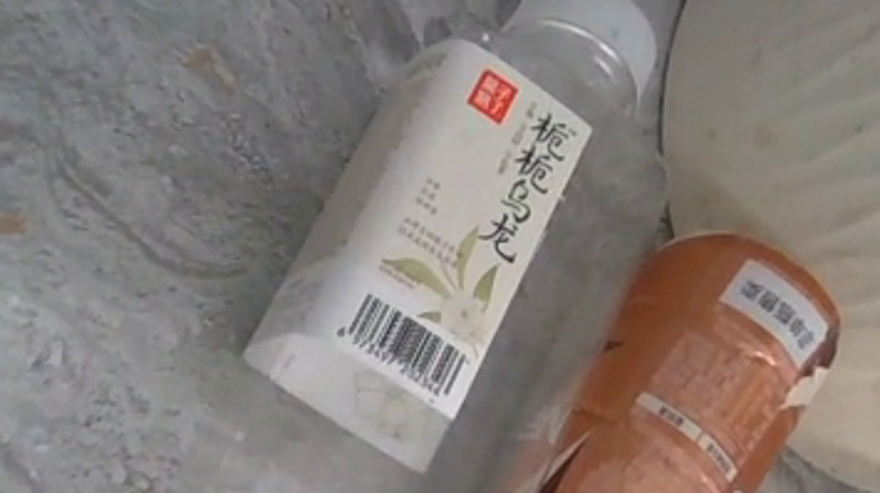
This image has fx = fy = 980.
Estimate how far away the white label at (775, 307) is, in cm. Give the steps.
Actual size ≈ 2.6 cm
Edges: (737, 275), (818, 344)
Apparent size = √((818 - 737)² + (344 - 275)²) = 106 px
Depth = focal length × actual size / apparent size = 980 × 2.6 / 106 = 24.0 cm
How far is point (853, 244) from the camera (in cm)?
24.6
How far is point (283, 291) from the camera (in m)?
0.223
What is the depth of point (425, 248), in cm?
20.6
